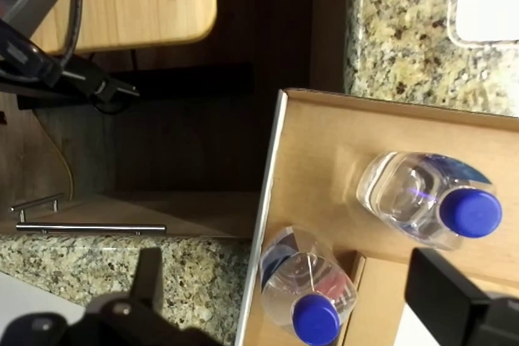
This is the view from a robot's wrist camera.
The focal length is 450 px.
- Sweeping your eyes left to right across the picture, which one do you see second, the bottle at [424, 192] or the blue cap at [315, 317]?
- The bottle.
- Would pushing the blue cap at [315, 317] away from the bottle at [424, 192] send it rightward in this image?
- No.
- Rotating the picture 90 degrees counterclockwise, which would sit farther left, the blue cap at [315, 317] or the bottle at [424, 192]?
- The bottle.
- Were the photo printed and hung upside down on a wall, which of the bottle at [424, 192] or the blue cap at [315, 317] would be seen nearer the floor?
- The bottle.
